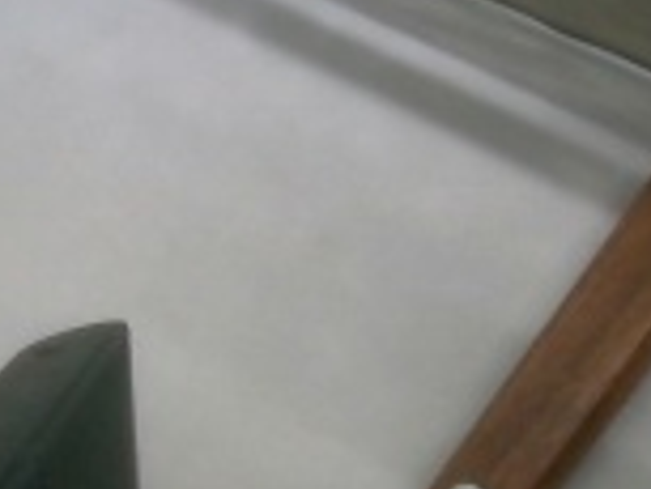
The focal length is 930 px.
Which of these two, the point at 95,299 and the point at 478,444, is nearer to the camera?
the point at 478,444

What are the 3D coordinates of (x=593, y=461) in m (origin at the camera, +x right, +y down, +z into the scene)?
(0.039, 0.032, 0.133)

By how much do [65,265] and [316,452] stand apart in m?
0.054

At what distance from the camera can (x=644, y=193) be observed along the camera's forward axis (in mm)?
135

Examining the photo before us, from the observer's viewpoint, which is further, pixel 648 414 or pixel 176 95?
pixel 176 95

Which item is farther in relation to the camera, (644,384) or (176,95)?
(176,95)

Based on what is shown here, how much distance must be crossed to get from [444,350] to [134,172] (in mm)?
62

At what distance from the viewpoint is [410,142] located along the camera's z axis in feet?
0.506

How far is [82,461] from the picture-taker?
3.13 inches

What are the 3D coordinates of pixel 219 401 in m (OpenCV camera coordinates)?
(-0.017, 0.025, 0.146)

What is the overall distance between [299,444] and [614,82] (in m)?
0.077

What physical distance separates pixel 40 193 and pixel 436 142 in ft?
0.226

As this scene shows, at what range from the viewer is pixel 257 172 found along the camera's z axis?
157 mm

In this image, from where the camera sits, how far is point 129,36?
0.558 feet

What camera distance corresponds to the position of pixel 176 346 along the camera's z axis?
150mm

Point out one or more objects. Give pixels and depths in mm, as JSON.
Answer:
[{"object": "riveted handle", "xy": [546, 384], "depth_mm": 127}]

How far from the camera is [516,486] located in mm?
123

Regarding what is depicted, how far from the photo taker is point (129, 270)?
6.13 inches
